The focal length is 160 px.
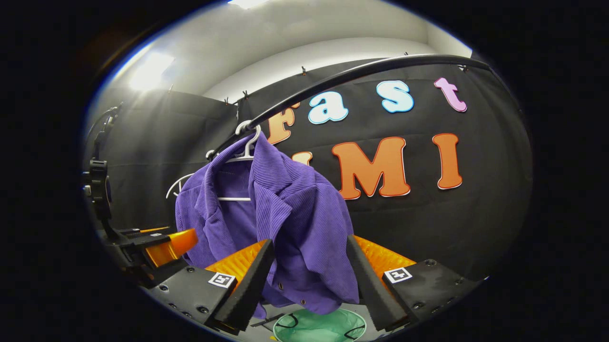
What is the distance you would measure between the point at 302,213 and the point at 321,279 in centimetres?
18.3

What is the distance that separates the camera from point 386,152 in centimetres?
69.2

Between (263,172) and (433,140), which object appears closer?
(263,172)

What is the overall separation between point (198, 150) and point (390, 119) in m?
1.296

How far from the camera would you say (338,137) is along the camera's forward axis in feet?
2.672

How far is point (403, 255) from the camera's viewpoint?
61.8 centimetres

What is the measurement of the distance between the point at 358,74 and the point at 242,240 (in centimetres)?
46.1

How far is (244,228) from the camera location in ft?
1.109

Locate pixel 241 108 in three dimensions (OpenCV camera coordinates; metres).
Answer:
(-0.610, -0.716, 1.235)

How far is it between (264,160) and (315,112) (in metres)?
0.721

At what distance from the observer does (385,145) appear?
69.6 cm

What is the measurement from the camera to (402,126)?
65.1 centimetres

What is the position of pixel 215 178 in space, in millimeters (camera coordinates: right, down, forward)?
(-231, 12, 342)

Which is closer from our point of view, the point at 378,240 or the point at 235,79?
the point at 378,240

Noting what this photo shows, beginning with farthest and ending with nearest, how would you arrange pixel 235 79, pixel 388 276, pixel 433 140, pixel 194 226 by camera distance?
pixel 235 79, pixel 433 140, pixel 194 226, pixel 388 276

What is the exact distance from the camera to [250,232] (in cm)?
33.7

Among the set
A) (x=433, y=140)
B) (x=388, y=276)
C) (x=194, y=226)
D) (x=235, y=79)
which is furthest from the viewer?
(x=235, y=79)

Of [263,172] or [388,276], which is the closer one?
[388,276]

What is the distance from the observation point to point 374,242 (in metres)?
0.701

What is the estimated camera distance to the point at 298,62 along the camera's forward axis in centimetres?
112.5

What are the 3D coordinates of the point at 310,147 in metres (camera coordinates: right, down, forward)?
(0.029, -0.180, 0.888)

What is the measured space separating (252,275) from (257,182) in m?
0.250

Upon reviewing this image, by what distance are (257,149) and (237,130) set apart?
0.085m
